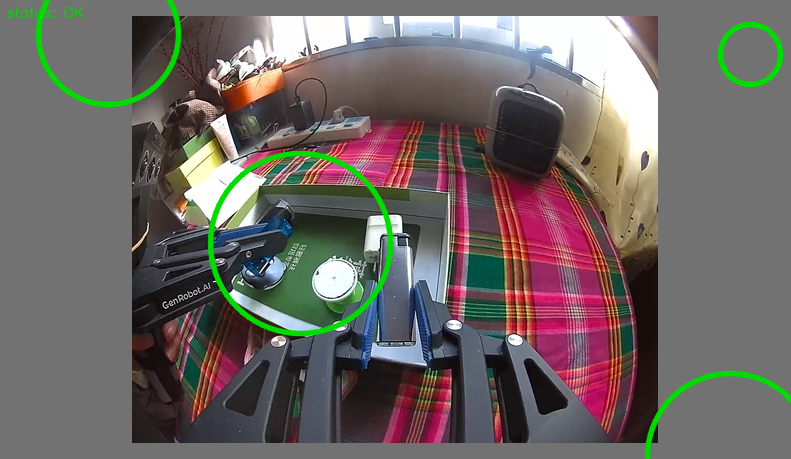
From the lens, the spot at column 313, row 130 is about thirty-seven centimetres away.
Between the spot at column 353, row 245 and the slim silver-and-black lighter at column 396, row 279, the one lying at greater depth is the spot at column 353, row 245.
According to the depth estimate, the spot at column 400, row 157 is thirty centimetres from the camera.
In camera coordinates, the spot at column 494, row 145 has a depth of twenty-five centimetres.
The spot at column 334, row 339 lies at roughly seven centimetres from the camera.
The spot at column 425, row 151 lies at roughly thirty-one centimetres from the camera.
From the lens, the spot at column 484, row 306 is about fifteen centimetres away.
